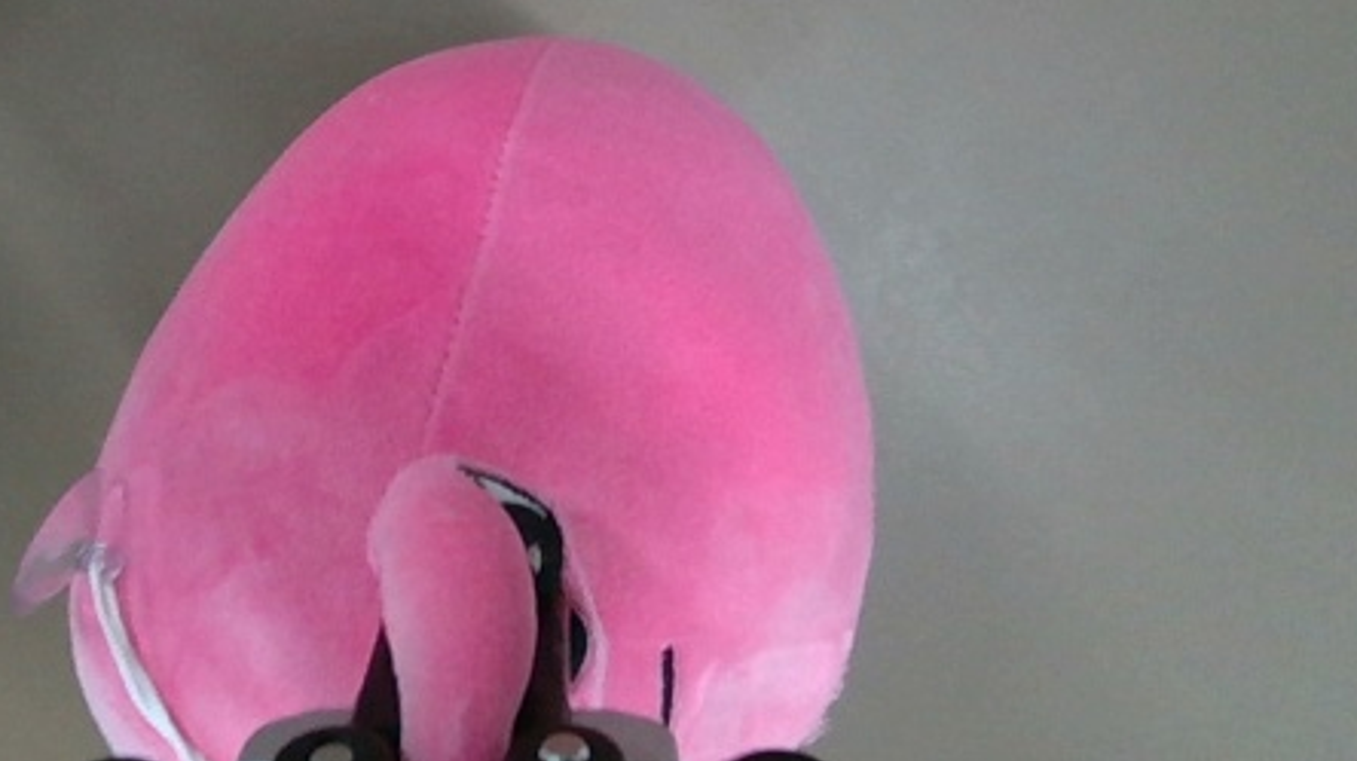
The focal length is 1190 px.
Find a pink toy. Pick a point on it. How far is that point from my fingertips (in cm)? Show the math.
Where the fingertips would meet: at (476, 658), depth ≈ 16.4 cm
Pink toy: at (530, 267), depth ≈ 19.3 cm
Forward = object depth - fingertip depth = 19.3 - 16.4 = 2.9 cm
Right of the fingertips ≈ 0.7 cm
Down from the fingertips ≈ -5.3 cm
Distance = √(forward² + right² + down²) = √(2.9² + 0.7² + (-5.3)²) = 6.1 cm
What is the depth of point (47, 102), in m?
0.460
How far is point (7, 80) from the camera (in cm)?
46.0
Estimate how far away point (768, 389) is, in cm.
20.2
